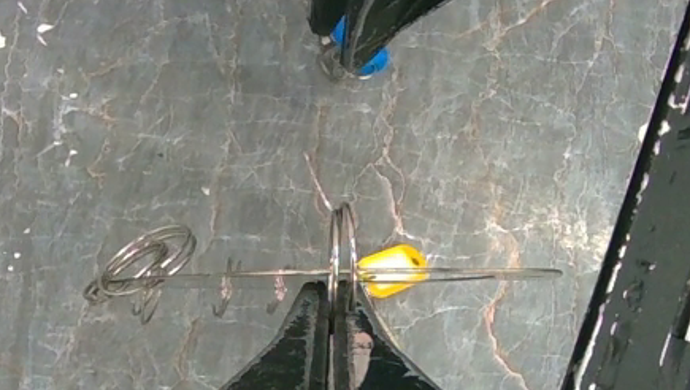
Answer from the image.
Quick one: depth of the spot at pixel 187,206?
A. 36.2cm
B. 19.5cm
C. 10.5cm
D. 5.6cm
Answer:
A
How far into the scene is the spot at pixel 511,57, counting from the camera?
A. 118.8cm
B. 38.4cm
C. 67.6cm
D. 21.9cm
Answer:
B
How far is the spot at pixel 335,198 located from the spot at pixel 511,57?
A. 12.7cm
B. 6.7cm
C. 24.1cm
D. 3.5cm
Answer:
A
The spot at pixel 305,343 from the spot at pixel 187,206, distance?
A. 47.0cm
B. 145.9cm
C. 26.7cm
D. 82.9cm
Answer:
C
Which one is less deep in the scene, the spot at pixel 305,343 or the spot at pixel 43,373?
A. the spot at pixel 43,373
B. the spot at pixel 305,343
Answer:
B
